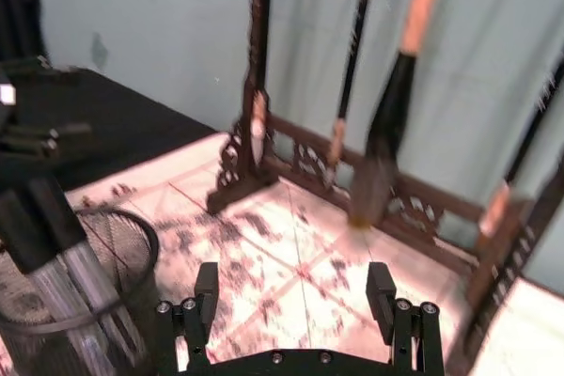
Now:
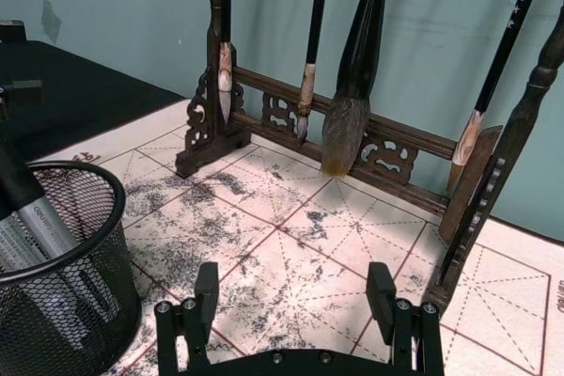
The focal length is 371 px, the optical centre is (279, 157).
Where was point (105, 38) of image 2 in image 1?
[148, 71]
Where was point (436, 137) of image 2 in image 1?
[463, 199]
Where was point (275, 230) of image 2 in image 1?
[299, 277]
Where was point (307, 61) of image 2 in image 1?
[338, 116]
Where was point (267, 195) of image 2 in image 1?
[292, 238]
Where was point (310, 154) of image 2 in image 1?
[337, 203]
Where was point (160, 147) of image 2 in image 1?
[191, 182]
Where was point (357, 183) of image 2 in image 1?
[383, 236]
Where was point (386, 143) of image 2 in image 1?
[412, 199]
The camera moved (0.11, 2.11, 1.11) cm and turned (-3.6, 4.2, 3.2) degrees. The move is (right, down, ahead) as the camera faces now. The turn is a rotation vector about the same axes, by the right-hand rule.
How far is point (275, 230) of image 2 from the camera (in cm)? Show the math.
Match in image 1: (299, 277)
Lens distortion: small
Corrected for the turn = (299, 277) rotated by (3.6, -4.2, -3.2) degrees = (278, 251)
Shift in y = 251 − 230 = 21 px
Pixels from centre = 251 − 157 = 94 px
Depth = (focal length × move down − pixels from centre × move ahead) ÷ shift = (371 × 2.11 − 94 × 1.11) ÷ 21 = (782.81 − 104.34) ÷ 21 = 678.47 ÷ 21 = 32.3 cm
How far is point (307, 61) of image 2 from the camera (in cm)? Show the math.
Match in image 1: (338, 116)
Lens distortion: small
Corrected for the turn = (338, 116) rotated by (3.6, -4.2, -3.2) degrees = (308, 90)
Shift in y = 90 − 61 = 29 px
Pixels from centre = 90 − 157 = -67 px
Depth = (focal length × move down − pixels from centre × move ahead) ÷ shift = (371 × 2.11 − (-67) × 1.11) ÷ 29 = (782.81 − (-74.37)) ÷ 29 = 857.18 ÷ 29 = 29.6 cm
